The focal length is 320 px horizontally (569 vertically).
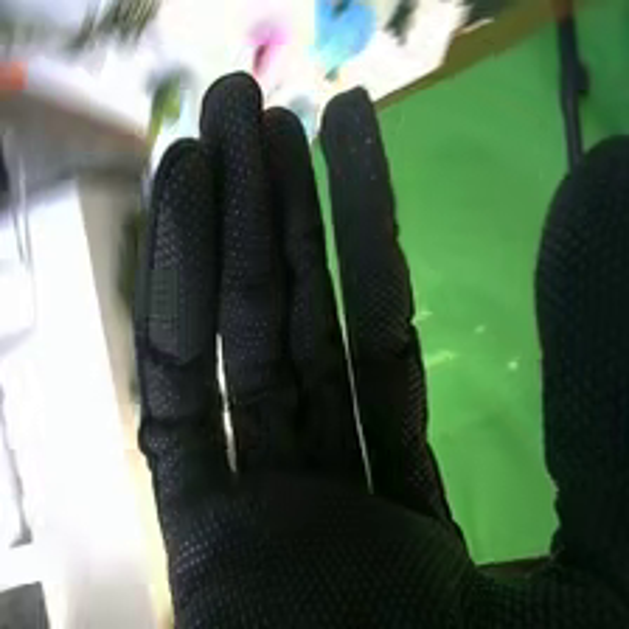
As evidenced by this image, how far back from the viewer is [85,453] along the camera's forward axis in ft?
9.22

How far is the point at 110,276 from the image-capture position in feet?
8.94

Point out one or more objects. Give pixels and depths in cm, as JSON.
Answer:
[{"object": "blue bloom", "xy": [341, 32], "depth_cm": 21.4}]

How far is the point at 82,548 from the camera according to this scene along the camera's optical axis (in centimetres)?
287.6

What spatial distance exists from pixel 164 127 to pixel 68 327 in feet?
10.58

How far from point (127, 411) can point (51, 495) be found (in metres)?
0.86

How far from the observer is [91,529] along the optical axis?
112.52 inches

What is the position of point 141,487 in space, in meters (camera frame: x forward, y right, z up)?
(2.816, -1.572, -0.880)

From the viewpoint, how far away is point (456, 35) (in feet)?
1.18

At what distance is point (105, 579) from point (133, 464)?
2.270 ft

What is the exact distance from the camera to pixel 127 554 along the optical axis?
112.46 inches

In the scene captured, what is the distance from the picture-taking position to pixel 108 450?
9.198 ft

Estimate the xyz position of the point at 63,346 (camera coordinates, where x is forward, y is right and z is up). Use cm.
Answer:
(273.8, -221.7, -16.9)

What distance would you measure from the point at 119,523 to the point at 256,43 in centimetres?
334.8

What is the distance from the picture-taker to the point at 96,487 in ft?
9.28
